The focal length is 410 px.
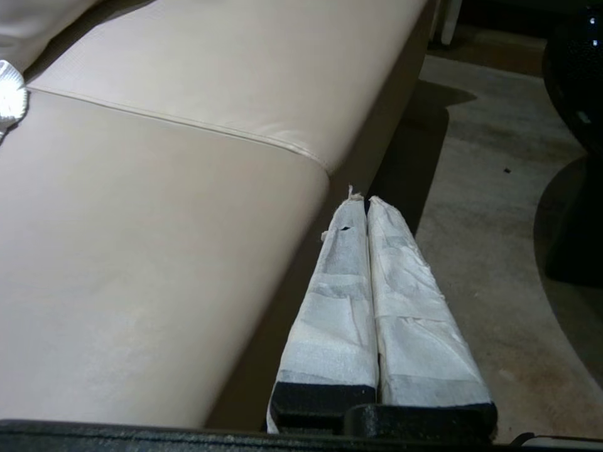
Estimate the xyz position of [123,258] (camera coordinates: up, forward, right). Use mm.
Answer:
(-29, 375, -160)

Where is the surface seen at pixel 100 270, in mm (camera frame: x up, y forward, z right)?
(-40, 366, -176)

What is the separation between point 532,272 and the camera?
873mm

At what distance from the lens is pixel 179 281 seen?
1.176 feet

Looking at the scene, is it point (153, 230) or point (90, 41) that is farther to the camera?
point (90, 41)

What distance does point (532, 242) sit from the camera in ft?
3.052

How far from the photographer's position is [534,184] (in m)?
1.060

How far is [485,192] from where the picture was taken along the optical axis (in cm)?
104.5

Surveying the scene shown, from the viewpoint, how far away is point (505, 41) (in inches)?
63.99

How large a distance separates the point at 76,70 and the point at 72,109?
0.121 meters

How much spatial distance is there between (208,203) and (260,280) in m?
0.112

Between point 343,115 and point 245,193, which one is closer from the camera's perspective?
point 245,193

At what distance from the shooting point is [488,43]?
5.318 ft

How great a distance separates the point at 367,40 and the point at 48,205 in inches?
21.05

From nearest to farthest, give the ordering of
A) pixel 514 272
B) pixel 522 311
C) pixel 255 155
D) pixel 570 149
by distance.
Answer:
pixel 255 155 → pixel 522 311 → pixel 514 272 → pixel 570 149

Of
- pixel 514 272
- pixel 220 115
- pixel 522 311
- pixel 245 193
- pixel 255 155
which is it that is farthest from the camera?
pixel 514 272

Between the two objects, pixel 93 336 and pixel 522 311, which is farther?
pixel 522 311

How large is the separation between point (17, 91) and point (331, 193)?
17.83 inches

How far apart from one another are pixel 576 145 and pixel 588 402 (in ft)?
2.611

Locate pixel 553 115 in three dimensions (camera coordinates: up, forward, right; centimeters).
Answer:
(35.8, 126.6, 81.9)

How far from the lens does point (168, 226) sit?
0.402 meters

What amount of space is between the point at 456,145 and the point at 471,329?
60.8 cm

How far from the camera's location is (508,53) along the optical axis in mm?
1559
